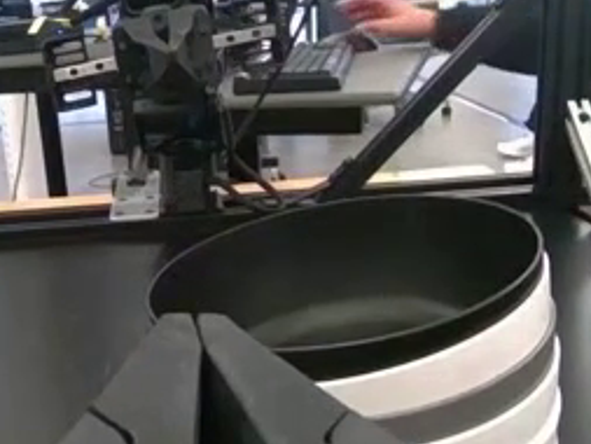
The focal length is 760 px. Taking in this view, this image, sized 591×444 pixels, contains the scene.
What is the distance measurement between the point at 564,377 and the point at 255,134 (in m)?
0.700

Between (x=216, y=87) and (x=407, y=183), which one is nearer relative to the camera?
(x=216, y=87)

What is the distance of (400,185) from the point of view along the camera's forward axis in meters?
0.837

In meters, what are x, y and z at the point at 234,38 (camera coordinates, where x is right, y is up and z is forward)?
(-0.050, 0.145, 0.601)

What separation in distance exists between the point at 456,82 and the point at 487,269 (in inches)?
18.14

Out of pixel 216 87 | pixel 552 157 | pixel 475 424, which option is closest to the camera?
pixel 475 424

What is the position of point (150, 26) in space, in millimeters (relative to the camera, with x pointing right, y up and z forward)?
(-106, 143, 544)

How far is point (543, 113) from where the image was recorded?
79.7 centimetres

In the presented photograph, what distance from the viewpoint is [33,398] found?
1.535 ft

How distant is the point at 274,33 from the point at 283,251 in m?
0.280

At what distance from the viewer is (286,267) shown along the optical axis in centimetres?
38.0

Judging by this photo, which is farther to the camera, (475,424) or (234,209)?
(234,209)

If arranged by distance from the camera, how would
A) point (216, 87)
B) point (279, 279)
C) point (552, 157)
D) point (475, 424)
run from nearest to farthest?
point (475, 424) → point (279, 279) → point (216, 87) → point (552, 157)

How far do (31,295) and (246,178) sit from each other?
1.001 feet

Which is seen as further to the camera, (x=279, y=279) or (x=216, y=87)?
(x=216, y=87)

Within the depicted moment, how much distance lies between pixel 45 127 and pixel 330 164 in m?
0.950

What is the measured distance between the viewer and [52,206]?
80.5cm

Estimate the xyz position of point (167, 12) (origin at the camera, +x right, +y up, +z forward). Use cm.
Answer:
(-9.6, 15.6, 55.5)

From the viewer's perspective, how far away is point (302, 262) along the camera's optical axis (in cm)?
38.3

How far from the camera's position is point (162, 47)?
0.532 m

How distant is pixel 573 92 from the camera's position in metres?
0.784

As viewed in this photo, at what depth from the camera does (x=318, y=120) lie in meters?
1.138

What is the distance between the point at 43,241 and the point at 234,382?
0.704 meters
